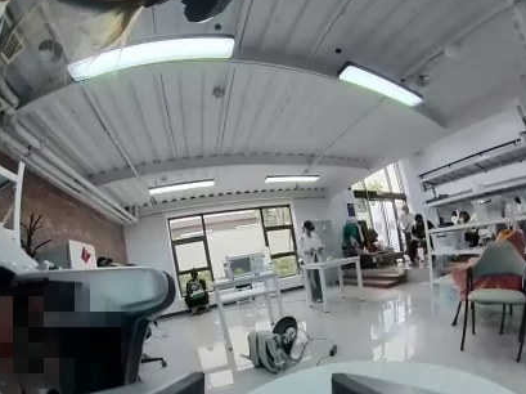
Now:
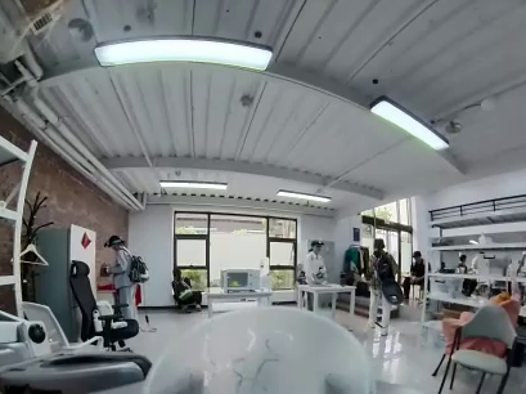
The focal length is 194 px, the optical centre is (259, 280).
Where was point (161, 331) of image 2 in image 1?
[173, 335]
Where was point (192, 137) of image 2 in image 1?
[172, 139]
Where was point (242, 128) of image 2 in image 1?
[219, 120]
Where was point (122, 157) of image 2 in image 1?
[108, 172]
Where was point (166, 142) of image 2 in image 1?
[148, 149]
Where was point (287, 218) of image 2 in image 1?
[279, 205]
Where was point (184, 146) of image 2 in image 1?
[166, 149]
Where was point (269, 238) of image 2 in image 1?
[265, 228]
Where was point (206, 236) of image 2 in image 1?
[203, 237]
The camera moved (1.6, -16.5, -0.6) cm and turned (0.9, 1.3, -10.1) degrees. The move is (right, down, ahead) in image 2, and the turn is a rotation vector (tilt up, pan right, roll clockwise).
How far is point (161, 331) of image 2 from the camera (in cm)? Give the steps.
Match in image 1: (173, 335)
Lens distortion: too large to triangulate
Estimated depth ≈ 306.5 cm
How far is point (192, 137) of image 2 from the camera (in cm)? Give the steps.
Match in image 1: (172, 139)
Lens distortion: too large to triangulate
Estimated depth ≈ 232.2 cm
